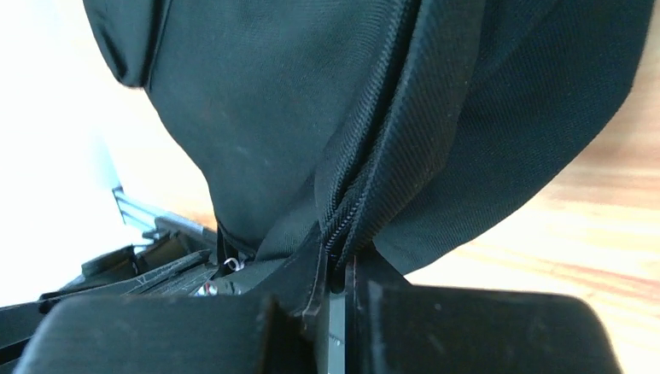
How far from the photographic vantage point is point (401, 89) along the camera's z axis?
0.344 ft

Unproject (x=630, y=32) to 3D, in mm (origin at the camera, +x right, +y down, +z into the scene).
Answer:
(106, -54, 125)

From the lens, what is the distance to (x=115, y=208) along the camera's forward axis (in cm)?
71.4

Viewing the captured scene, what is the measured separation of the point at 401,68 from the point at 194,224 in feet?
1.438

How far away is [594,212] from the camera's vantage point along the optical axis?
6.24 inches

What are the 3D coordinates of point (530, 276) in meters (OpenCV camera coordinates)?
(0.106, 0.047, 0.189)

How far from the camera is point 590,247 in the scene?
16.4 centimetres

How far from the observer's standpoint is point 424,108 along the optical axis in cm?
10.9

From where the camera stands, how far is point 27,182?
61.0cm

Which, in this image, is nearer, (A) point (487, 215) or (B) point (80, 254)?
(A) point (487, 215)

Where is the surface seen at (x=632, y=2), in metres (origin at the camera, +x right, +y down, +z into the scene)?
(0.103, -0.063, 0.122)

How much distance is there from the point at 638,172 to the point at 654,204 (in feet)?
0.048

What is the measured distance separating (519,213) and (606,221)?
0.036m

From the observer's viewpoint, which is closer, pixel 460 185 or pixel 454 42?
pixel 454 42

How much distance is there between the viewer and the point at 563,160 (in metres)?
0.147

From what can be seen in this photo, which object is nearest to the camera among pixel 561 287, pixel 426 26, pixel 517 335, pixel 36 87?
pixel 517 335

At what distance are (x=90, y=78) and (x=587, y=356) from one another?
724mm

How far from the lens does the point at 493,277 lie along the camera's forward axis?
0.205 meters

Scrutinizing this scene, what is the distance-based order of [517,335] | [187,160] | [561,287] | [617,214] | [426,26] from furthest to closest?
[187,160]
[561,287]
[617,214]
[426,26]
[517,335]

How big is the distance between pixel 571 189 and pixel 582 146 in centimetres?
2.7

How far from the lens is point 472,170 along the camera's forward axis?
16.5cm

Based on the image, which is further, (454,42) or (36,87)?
(36,87)

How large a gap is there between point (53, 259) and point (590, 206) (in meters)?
0.792
